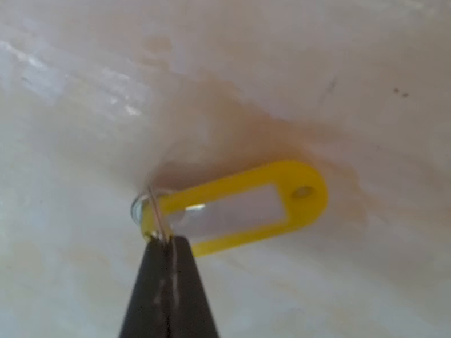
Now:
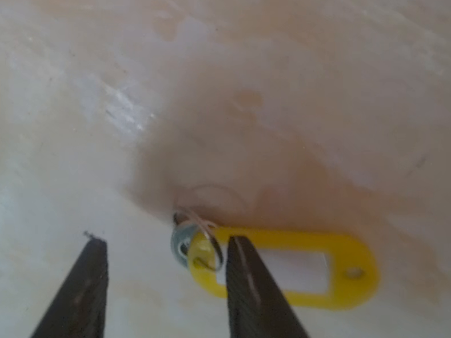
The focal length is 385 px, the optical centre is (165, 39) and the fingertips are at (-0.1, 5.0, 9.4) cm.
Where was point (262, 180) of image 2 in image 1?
[183, 127]
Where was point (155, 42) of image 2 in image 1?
out of view
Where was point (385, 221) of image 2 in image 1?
[307, 150]
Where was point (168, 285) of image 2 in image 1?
[112, 245]
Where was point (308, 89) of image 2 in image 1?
[214, 27]
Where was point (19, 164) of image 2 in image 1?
out of view
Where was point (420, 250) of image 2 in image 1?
[343, 173]
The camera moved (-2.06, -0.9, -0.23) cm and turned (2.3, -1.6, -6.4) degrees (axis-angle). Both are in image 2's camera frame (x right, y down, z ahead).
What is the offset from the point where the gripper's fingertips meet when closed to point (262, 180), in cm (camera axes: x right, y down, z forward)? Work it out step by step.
Match in image 1: (183, 127)
Lens distortion: small
Corrected for the turn = (183, 127) rotated by (-2.3, 1.6, 6.4) degrees = (183, 146)
Shift in x = 183 − 262 = -79 px
Pixels from centre = 183 − 165 = 18 px
Depth = (focal length × move right − pixels from centre × move ahead) / shift = (385 × (-2.06) − 18 × (-0.23)) / (-79) = (-793.1 − (-4.14)) / (-79) = -788.96 / (-79) = 10.0 cm
Right of the camera ≈ 2.5 cm
Down from the camera ≈ 3.4 cm
From the fingertips = (right, down, depth) − fingertips = (2.5, 3.4, 10.0) − (-0.1, 5.0, 9.4) = (2.6, -1.6, 0.6) cm
Would the fingertips close on that exact spot? maybe
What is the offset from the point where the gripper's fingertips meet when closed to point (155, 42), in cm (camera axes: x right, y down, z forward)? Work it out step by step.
Match in image 1: out of view, so can't triangulate
Estimated depth ≈ 9.9 cm
Right of the camera = (x − centre x) × depth / focal length = (155 − 165) × 9.9 / 385 = -0.3 cm
Down from the camera = (y − centre y) × depth / focal length = (42 − 39) × 9.9 / 385 = 0.1 cm
From the fingertips = (right, down, depth) − fingertips = (-0.3, 0.1, 9.9) − (-0.1, 5.0, 9.4) = (-0.2, -4.9, 0.5) cm
Would the fingertips close on that exact spot? no
